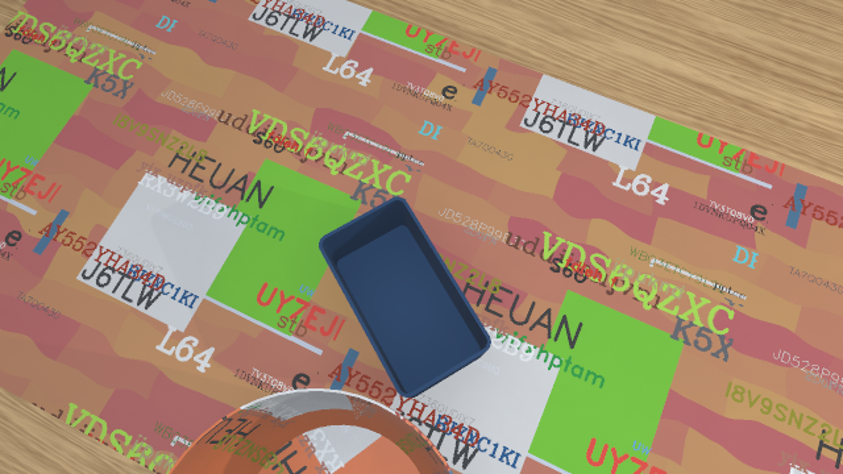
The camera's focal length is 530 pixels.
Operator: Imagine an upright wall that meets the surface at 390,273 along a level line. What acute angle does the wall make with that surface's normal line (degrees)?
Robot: 0
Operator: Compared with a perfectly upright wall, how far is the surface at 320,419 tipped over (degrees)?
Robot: 23
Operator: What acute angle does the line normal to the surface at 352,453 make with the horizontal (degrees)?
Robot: 90
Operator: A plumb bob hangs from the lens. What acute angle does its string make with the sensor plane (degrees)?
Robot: 73
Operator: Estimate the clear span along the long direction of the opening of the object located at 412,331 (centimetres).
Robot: 9
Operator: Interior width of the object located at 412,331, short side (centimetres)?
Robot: 5
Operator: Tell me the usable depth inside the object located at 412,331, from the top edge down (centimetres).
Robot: 4
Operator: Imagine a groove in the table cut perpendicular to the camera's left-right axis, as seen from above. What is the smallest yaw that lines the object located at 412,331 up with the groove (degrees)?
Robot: 25
